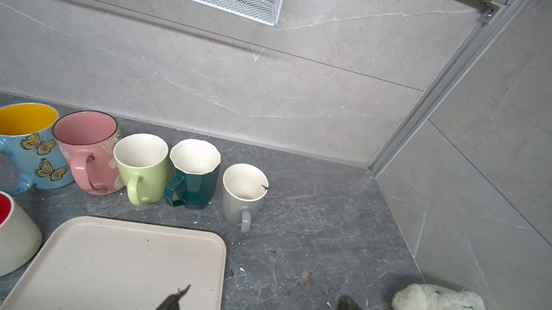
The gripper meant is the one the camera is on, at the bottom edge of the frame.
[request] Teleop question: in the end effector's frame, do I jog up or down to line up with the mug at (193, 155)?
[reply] Down
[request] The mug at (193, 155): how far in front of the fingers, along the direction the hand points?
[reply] 30.3cm
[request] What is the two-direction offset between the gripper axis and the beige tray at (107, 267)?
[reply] Left: 24.0cm; down: 16.7cm
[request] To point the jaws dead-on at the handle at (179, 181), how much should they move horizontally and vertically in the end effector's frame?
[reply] Left: 13.7cm; down: 6.5cm
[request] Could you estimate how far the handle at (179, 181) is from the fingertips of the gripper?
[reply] 29.1cm
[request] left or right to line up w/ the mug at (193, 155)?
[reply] Left
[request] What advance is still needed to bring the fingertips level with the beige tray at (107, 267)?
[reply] 17.5cm
